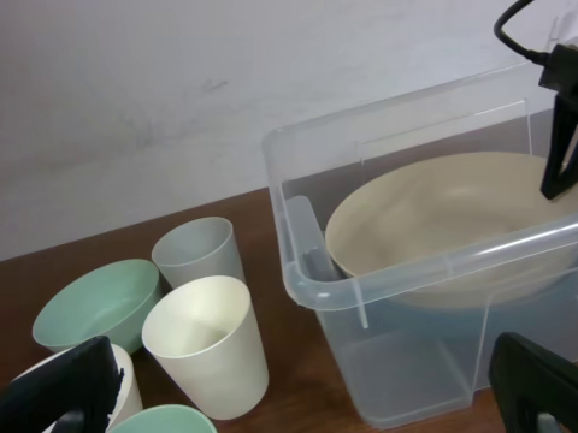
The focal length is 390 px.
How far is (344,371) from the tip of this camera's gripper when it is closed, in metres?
0.14

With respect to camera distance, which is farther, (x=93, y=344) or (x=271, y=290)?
(x=271, y=290)

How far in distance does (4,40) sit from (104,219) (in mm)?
277

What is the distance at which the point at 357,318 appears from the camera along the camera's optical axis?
18.8cm

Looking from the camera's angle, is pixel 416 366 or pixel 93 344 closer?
pixel 93 344

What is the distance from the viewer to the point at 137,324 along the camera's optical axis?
0.36 m

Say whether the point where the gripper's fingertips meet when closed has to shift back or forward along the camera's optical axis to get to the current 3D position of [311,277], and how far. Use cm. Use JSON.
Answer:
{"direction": "forward", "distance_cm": 10.0}

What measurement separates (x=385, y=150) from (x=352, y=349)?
270 millimetres

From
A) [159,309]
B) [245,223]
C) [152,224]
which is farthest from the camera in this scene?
[152,224]

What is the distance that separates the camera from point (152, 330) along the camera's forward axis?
0.28 meters

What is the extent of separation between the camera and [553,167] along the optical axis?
0.957ft

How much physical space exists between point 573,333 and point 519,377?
0.20 meters

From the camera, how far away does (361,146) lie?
16.37 inches

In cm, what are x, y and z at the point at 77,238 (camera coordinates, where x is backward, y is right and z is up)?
(-66.6, -35.1, -3.7)

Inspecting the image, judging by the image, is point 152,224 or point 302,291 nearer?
point 302,291

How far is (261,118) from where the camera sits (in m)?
0.60

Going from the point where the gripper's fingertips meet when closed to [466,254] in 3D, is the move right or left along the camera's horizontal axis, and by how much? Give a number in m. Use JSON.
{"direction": "right", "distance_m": 0.078}

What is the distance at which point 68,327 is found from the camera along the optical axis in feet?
1.35

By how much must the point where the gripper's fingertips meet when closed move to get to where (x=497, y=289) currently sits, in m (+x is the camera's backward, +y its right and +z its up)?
(-0.101, 0.104, -0.004)

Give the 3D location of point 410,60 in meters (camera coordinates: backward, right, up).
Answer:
(-0.573, 0.181, 0.232)

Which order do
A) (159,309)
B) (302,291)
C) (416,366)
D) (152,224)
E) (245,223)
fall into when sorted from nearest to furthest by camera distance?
(302,291)
(416,366)
(159,309)
(245,223)
(152,224)

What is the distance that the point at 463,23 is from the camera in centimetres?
55.4

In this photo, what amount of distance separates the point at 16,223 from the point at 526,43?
0.85 metres

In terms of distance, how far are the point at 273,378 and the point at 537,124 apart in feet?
1.29

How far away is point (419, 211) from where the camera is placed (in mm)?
394

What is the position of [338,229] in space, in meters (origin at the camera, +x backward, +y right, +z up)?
(-0.363, 0.047, -0.012)

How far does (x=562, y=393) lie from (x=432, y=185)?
13.68 inches
